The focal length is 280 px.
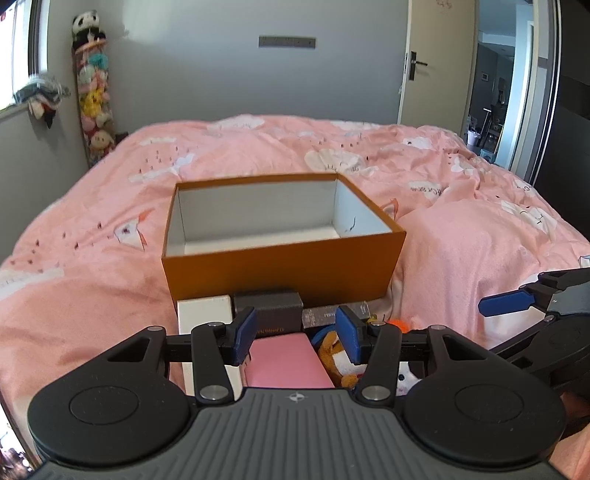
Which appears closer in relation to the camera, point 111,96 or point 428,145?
point 428,145

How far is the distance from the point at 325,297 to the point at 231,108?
1939mm

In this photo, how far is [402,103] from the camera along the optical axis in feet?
6.206

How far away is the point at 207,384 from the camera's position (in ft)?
0.208

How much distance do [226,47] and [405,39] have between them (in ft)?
4.601

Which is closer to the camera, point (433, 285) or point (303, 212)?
point (433, 285)

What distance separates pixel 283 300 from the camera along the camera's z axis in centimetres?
30.2

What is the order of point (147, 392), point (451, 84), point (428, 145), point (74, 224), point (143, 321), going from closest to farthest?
point (147, 392), point (143, 321), point (74, 224), point (428, 145), point (451, 84)

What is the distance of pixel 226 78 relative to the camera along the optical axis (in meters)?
1.703

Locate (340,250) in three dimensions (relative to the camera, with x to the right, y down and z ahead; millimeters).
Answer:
(51, 3, 317)

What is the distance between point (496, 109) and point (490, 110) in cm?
14.1

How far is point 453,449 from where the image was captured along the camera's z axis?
1.46 inches

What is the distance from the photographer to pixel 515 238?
29.8 cm

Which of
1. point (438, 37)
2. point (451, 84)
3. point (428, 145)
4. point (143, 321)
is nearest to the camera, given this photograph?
point (143, 321)

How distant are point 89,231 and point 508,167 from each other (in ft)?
11.861

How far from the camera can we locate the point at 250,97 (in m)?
1.823

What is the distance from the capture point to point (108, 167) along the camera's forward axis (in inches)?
28.48

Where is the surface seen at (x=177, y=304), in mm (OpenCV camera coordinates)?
(-126, 60, 268)

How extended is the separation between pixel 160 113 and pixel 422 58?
2.120 m

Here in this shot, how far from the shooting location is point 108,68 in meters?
1.406

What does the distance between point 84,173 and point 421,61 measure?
2.790m

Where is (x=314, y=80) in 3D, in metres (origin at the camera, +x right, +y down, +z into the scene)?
(0.138, -1.268, 1.810)

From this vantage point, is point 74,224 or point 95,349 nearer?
point 95,349
